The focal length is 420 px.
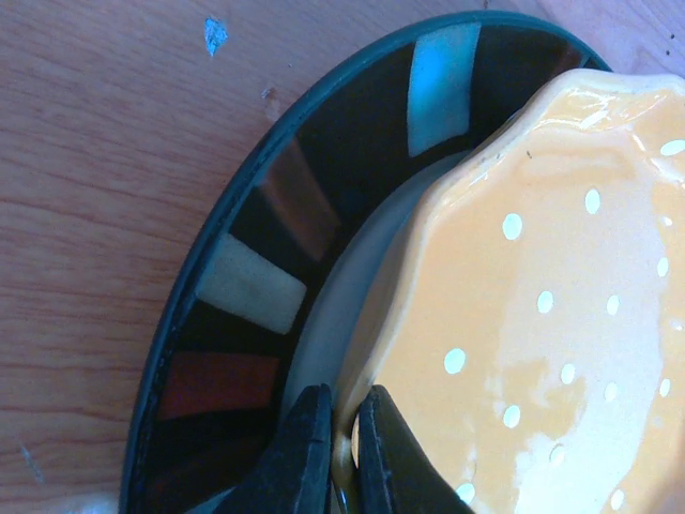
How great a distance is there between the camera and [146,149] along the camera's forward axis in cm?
8.7

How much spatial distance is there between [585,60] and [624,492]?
6.80 inches

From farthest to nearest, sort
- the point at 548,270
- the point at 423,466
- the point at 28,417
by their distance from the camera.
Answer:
the point at 548,270 > the point at 28,417 > the point at 423,466

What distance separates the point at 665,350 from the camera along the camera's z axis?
18.1cm

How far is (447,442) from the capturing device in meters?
0.12

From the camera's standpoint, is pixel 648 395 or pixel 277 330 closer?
pixel 277 330

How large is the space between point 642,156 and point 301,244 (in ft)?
0.45

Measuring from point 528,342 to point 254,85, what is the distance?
11.4 centimetres

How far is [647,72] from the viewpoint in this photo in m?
0.21

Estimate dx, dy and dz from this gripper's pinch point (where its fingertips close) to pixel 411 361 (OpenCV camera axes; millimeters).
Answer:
(18, -8, 15)

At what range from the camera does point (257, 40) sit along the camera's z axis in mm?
99

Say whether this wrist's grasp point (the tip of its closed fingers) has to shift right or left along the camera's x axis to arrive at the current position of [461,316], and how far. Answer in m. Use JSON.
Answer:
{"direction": "right", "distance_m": 0.034}

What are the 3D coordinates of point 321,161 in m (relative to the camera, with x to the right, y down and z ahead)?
(-0.004, -0.020, 0.085)

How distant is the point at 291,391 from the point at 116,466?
0.04 m

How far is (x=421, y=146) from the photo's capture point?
0.10 meters

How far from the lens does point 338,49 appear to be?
11.1 centimetres

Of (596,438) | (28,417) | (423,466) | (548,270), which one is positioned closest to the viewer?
(423,466)

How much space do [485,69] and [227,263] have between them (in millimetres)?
82

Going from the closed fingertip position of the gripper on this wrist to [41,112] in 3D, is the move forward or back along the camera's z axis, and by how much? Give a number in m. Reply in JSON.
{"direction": "back", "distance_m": 0.018}

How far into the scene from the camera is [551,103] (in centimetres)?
10.8

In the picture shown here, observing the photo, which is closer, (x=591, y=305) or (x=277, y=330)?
(x=277, y=330)

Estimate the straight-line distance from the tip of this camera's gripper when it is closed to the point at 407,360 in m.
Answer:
0.02

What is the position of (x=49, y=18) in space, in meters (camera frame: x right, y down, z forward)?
(-0.053, -0.044, 0.076)

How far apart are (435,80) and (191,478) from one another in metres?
0.10

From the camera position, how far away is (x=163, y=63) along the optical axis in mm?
88

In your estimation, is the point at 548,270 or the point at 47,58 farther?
the point at 548,270

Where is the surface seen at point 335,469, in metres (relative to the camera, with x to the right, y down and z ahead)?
(-0.001, 0.041, 0.080)
